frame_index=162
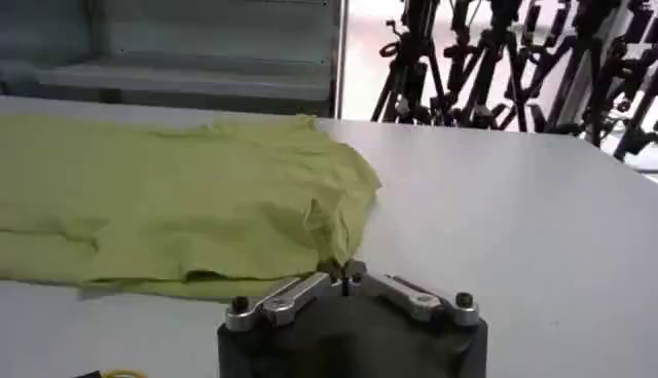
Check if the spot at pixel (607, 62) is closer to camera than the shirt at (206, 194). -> No.
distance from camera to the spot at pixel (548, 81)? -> Approximately 1.303 metres.
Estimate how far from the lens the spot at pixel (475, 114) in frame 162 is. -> Approximately 1.140 metres.
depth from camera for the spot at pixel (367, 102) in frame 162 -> Approximately 1.398 metres.
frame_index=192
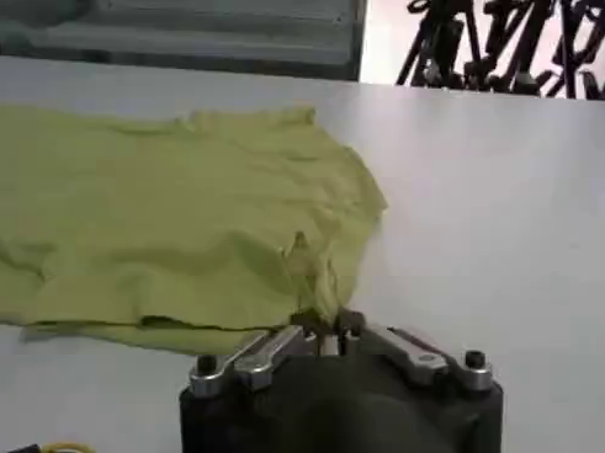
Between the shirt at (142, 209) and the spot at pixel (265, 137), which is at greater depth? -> The spot at pixel (265, 137).
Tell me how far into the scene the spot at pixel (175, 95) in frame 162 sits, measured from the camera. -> Approximately 1.292 metres.
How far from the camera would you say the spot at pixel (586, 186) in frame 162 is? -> Approximately 0.393 metres.
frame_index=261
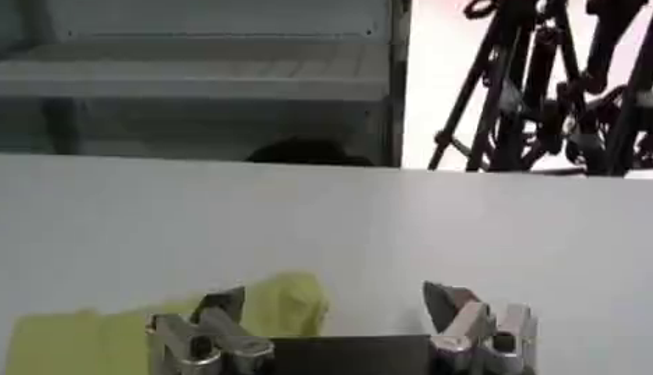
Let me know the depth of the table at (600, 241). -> Approximately 0.276 metres.
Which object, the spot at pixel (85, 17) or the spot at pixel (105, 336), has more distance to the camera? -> The spot at pixel (85, 17).
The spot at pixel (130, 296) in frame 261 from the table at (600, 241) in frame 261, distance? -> Approximately 0.275 metres.
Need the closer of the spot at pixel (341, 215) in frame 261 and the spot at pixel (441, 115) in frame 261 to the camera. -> The spot at pixel (341, 215) in frame 261.
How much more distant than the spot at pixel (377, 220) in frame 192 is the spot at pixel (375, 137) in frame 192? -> Approximately 0.125 metres.
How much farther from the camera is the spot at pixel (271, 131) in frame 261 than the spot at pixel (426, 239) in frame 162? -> 0.901 metres.
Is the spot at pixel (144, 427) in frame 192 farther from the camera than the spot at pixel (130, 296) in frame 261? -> No.
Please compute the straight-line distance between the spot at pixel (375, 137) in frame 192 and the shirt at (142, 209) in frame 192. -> Approximately 0.275 metres.
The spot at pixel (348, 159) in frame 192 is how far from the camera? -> Approximately 0.407 metres.
